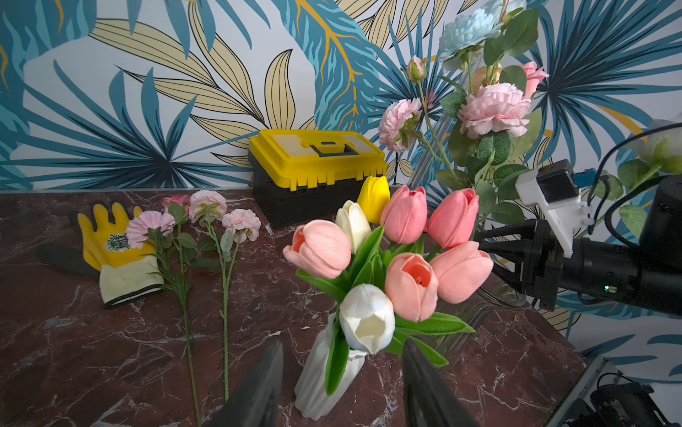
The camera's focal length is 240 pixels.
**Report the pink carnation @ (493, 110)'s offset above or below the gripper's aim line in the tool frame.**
The TCP, moving up or down in the tool frame to center on the pink carnation @ (493, 110), needs to go 63 mm up.

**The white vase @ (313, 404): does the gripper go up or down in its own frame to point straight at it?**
To aim directly at the white vase @ (313, 404), the end effector must shift, in its own frame, down.

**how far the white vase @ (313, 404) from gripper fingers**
The white vase @ (313, 404) is located 282 mm from the end effector's fingertips.

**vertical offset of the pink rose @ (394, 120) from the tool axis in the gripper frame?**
The up/down offset of the pink rose @ (394, 120) from the tool axis, in gripper coordinates, is 43 mm up.

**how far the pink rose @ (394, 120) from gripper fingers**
The pink rose @ (394, 120) is located 312 mm from the end effector's fingertips.

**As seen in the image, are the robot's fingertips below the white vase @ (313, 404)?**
No.

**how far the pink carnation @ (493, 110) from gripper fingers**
The pink carnation @ (493, 110) is located 295 mm from the end effector's fingertips.

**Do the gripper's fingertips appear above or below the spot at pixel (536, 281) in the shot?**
In the shot, the gripper's fingertips are below the spot at pixel (536, 281).

